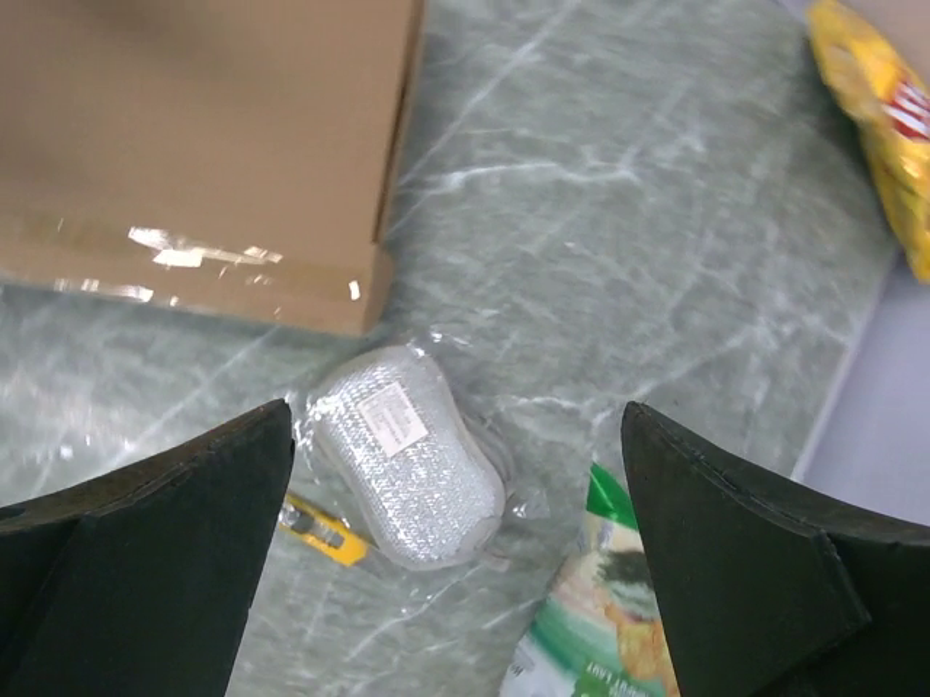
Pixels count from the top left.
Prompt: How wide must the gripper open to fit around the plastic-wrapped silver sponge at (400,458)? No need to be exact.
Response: around 8 cm

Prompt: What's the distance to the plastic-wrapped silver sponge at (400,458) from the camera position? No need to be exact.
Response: around 37 cm

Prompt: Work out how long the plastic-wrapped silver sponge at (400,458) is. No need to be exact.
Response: around 15 cm

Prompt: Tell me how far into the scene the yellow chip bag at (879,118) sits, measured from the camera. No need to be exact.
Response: around 40 cm

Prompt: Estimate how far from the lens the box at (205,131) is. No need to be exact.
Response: around 33 cm

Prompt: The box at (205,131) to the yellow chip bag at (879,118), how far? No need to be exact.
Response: around 45 cm

